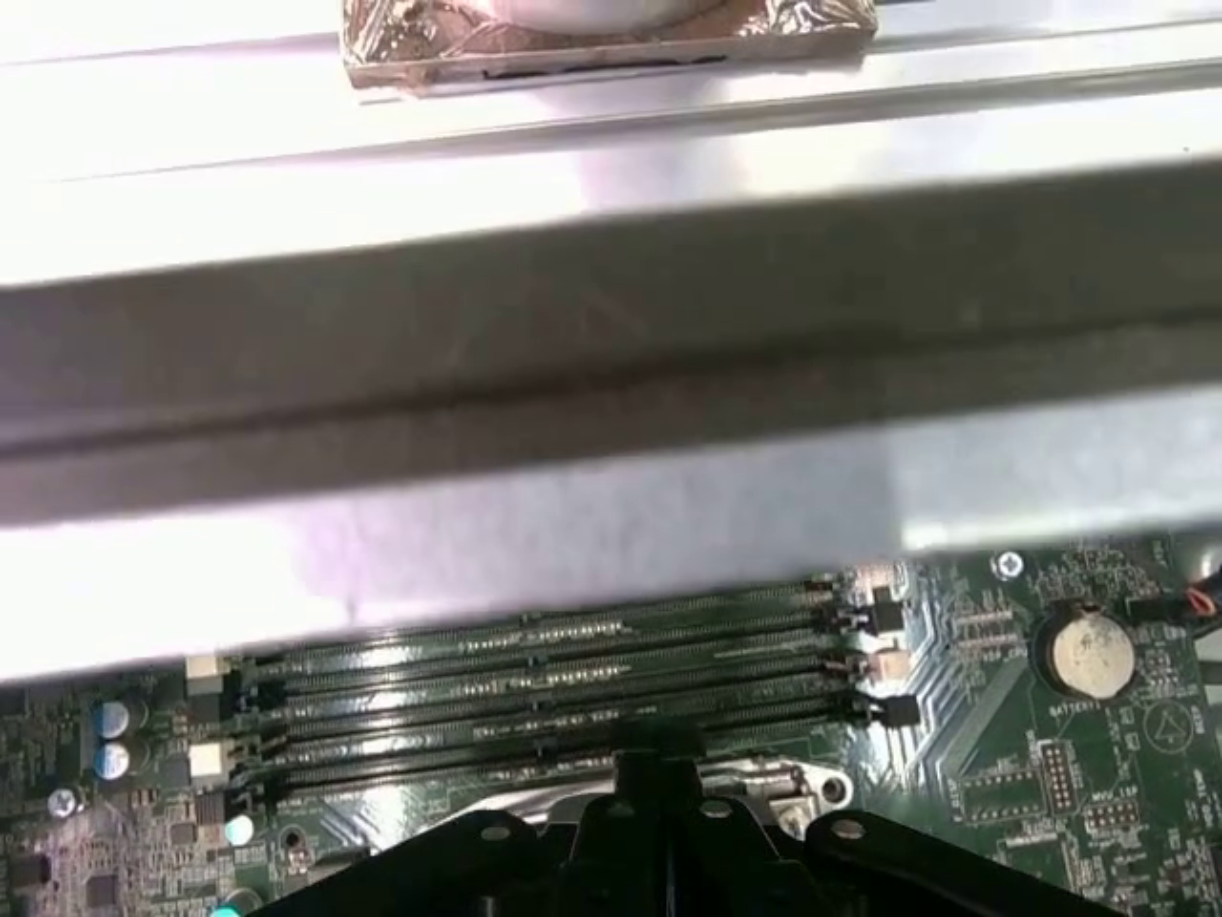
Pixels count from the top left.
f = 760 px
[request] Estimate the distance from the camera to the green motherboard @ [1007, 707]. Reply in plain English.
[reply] It's roughly 18.5 centimeters from the lens.
